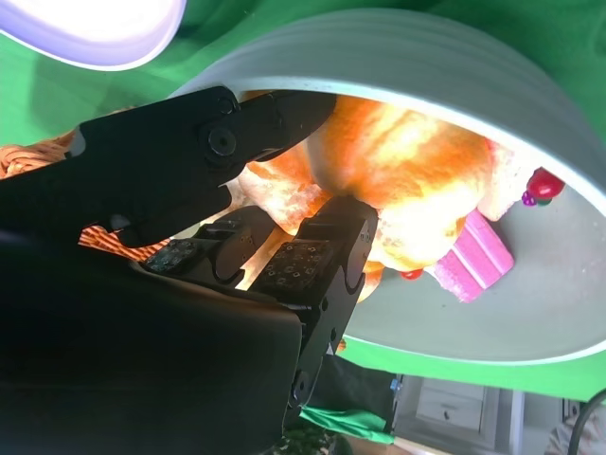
[request] Is pixel <50, 65> in excess of 37cm from the lens? Write 1 for yes and 0 for no.
[reply] 0
[request] Is pixel <454, 153> in excess of 6cm from the lens? Write 1 for yes and 0 for no.
[reply] 1
[request] Is pixel <525, 383> in excess of 30cm from the lens? Write 1 for yes and 0 for no.
[reply] 1
